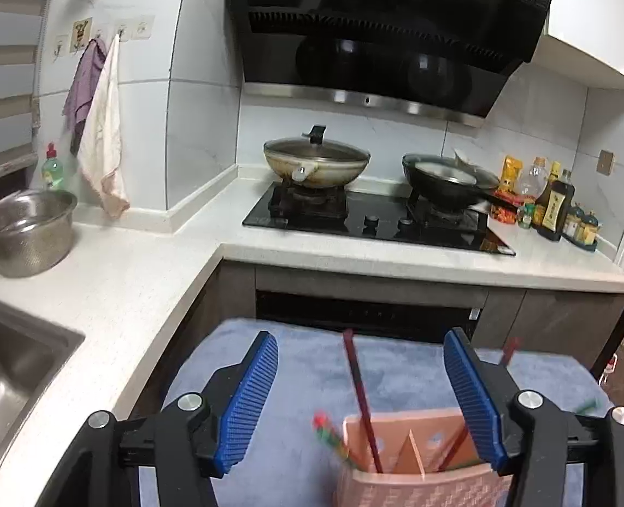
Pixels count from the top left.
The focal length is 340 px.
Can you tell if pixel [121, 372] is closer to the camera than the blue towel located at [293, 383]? yes
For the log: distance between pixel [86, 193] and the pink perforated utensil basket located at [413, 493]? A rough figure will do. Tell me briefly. Straight line: 91 cm.
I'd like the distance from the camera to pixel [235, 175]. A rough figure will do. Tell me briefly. Around 126 cm.
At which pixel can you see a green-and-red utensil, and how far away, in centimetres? [328, 432], 17 cm
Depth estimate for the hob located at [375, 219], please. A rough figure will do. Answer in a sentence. It's roughly 88 cm from the lens.
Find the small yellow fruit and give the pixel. I can't spot any small yellow fruit.
